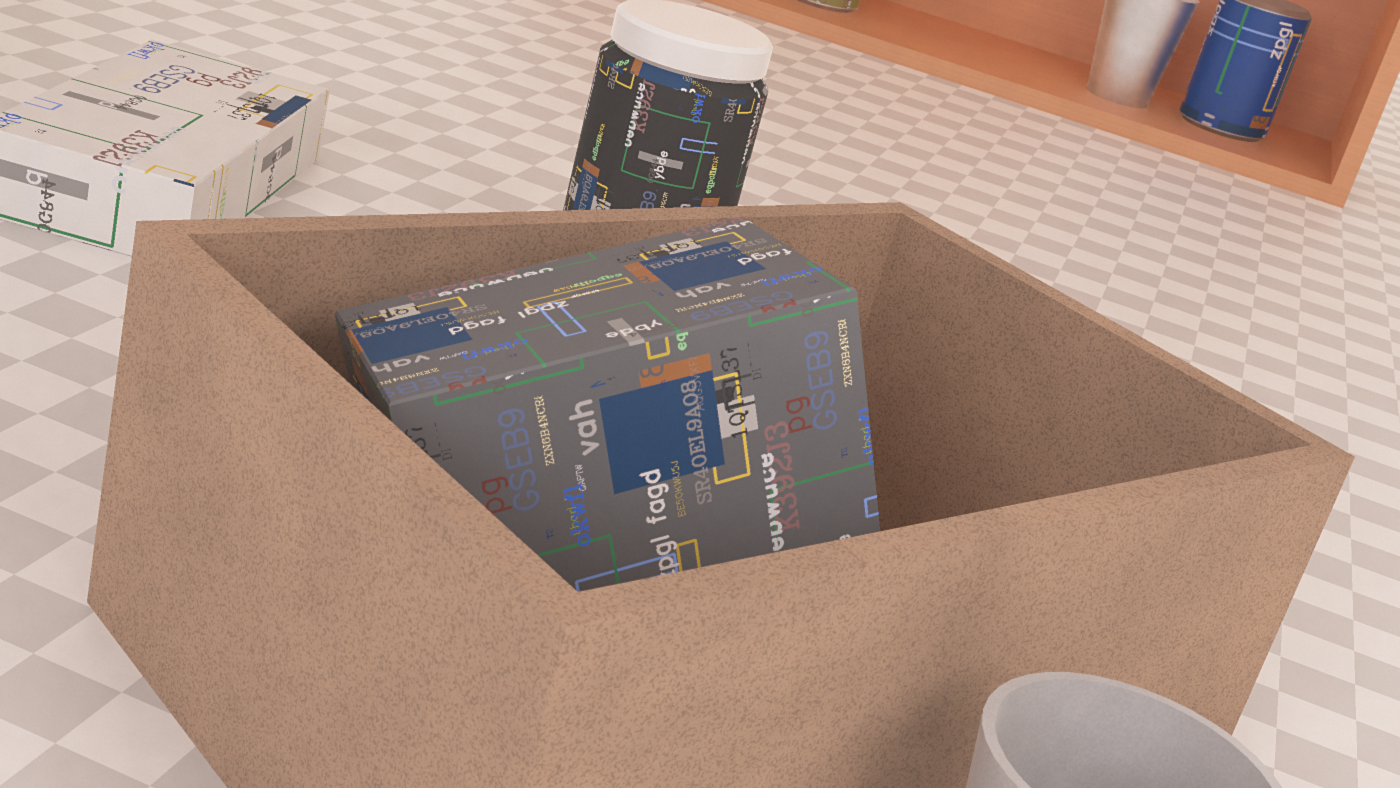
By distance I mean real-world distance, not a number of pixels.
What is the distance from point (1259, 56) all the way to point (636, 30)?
2.860 ft

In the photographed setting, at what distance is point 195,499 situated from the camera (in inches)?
18.31

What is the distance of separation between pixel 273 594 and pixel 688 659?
0.12m

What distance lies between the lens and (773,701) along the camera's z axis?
0.41 m

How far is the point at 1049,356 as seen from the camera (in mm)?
617

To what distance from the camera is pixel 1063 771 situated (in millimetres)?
449

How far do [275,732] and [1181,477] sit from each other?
0.821 ft

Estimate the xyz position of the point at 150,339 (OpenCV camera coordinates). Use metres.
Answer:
(-0.145, -0.014, 0.477)

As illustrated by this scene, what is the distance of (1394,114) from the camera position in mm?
1874

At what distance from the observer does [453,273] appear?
541 mm

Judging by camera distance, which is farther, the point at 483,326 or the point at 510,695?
the point at 483,326

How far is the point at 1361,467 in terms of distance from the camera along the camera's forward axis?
2.926 feet

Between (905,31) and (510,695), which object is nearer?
(510,695)

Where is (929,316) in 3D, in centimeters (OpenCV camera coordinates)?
(8.4, -2.8, 65.6)

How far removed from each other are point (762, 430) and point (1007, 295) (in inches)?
7.51

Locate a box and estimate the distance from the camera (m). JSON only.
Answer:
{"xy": [637, 400], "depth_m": 0.451}

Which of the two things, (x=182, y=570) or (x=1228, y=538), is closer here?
(x=182, y=570)

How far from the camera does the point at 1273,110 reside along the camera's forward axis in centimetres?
147.4
